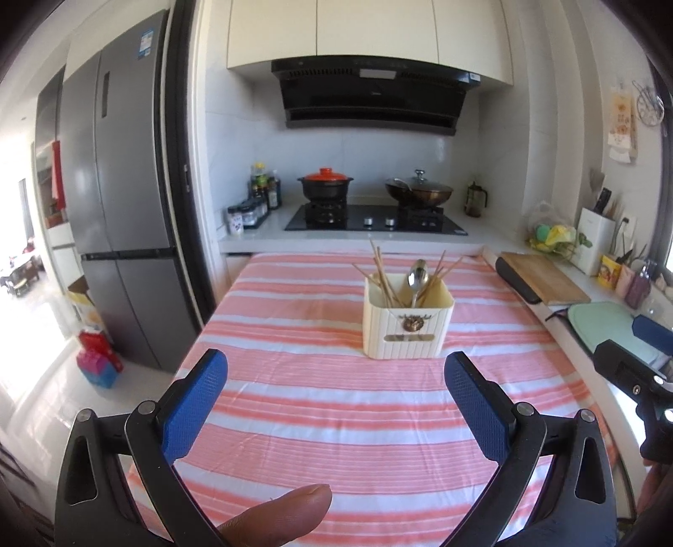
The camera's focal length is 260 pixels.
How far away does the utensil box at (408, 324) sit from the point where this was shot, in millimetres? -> 436 mm
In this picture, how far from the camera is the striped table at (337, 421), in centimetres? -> 36.7 cm
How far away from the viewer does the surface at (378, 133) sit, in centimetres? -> 121.6 cm
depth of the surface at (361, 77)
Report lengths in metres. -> 0.906 m
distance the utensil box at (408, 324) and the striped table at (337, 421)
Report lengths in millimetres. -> 204 mm
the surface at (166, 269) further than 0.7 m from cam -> yes
